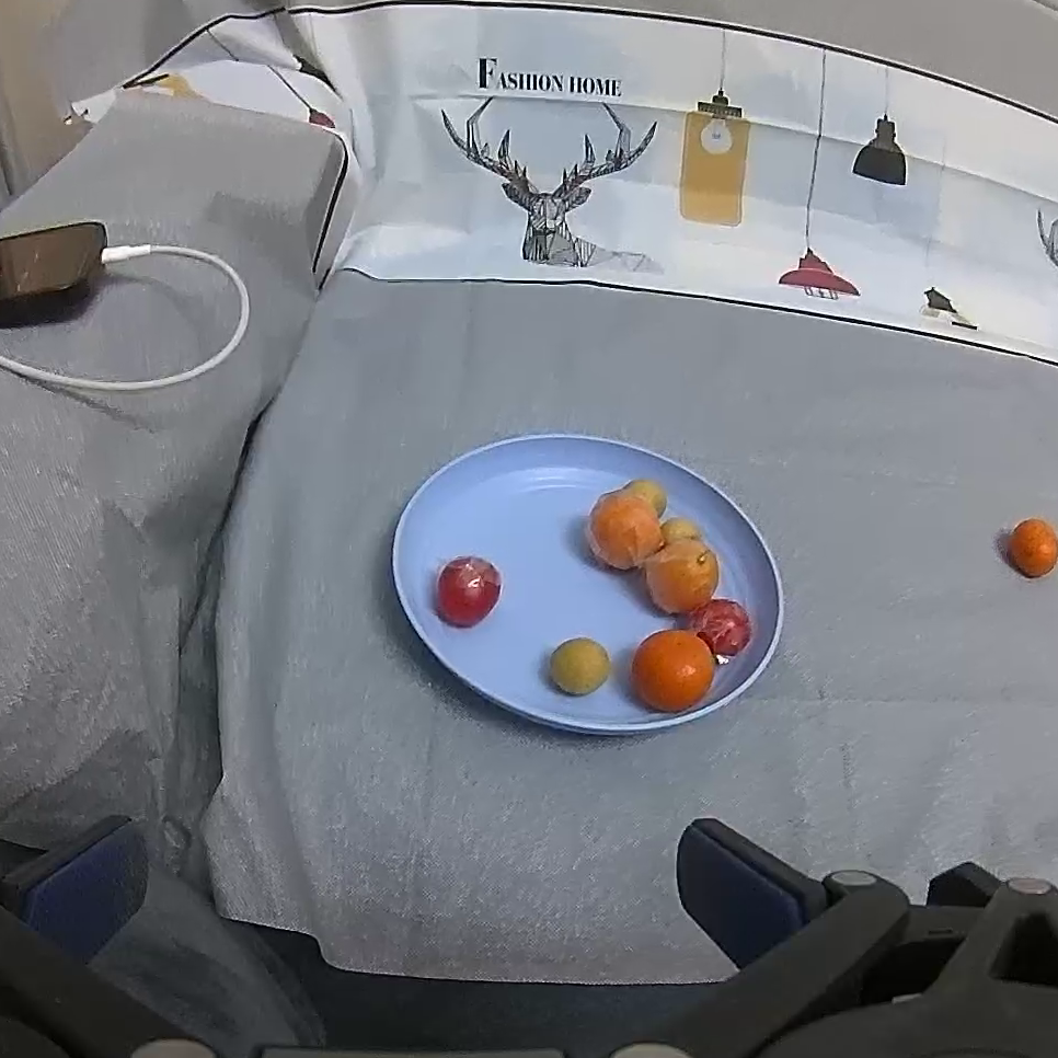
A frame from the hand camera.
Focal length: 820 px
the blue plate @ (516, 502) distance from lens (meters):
0.44
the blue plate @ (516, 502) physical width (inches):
8
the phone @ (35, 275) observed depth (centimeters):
31
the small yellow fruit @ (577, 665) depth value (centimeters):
36
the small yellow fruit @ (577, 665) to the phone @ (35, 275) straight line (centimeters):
30
